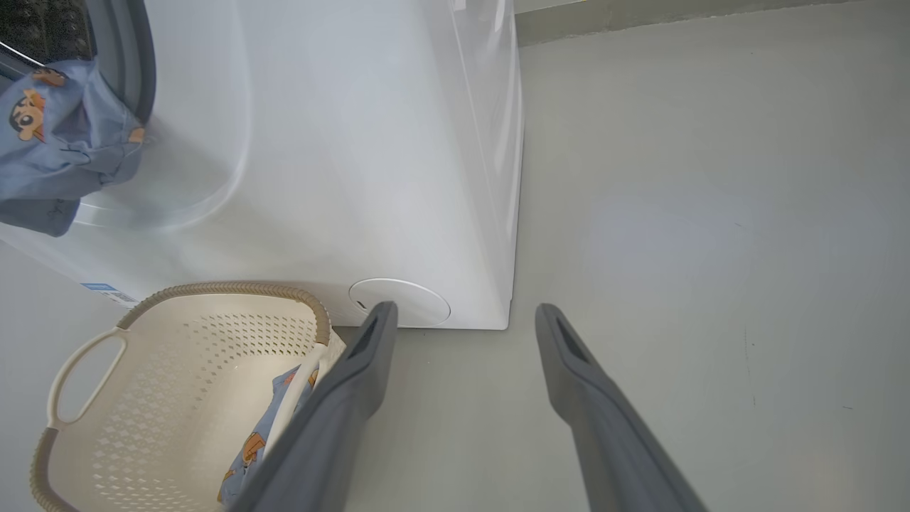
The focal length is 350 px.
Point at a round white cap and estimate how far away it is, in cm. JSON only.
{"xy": [408, 301], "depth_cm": 35.5}
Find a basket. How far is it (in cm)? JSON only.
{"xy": [185, 398], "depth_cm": 42.8}
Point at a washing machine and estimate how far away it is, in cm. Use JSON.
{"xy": [341, 156], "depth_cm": 20.8}
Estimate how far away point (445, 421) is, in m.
0.359
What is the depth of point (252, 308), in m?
0.378
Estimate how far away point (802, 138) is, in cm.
44.6
